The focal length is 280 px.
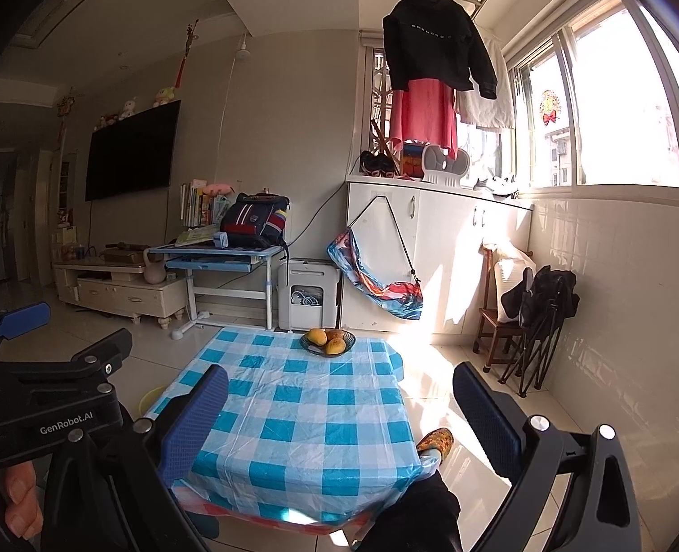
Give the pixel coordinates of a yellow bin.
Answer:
[148, 400]

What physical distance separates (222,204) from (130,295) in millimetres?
950

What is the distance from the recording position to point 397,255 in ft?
5.170

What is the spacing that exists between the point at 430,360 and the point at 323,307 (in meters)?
0.724

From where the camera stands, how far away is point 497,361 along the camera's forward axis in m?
1.364

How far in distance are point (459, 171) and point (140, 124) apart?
2564 millimetres

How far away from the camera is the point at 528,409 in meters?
0.991

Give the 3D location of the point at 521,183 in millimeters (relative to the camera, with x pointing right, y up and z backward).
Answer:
(1387, 730, -1697)

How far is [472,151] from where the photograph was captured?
5.929 ft

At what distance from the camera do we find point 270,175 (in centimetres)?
175.2

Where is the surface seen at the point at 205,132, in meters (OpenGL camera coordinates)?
(-0.983, 1.068, -1.671)

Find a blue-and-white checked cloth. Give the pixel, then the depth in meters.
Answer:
(296, 416), 0.454 meters

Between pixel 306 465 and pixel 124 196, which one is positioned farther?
pixel 124 196

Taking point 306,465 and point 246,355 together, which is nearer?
point 306,465

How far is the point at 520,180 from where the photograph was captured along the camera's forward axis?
169.5 centimetres

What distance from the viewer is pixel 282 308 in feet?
5.562

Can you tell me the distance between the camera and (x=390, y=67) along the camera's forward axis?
3.756 ft

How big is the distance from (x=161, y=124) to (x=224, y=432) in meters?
2.282
